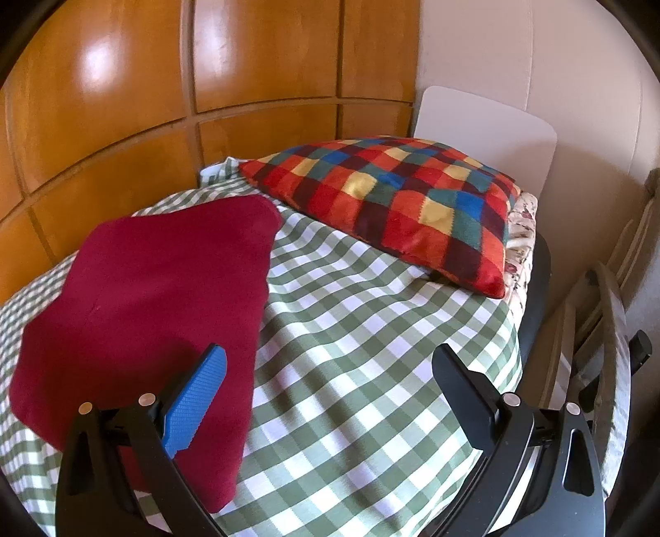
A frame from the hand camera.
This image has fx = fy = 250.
Say which is nearer to the lens: the spot at (453, 403) or the spot at (228, 383).
spot at (453, 403)
Out of the spot at (392, 351) and the spot at (541, 367), which one is the farther away?
spot at (541, 367)
Need depth of the spot at (260, 128) from the camera. Measure in meters. No need to be exact.
0.50
Has the spot at (326, 210) got more than 0.4 m of space between it and the camera? (Y/N)
N
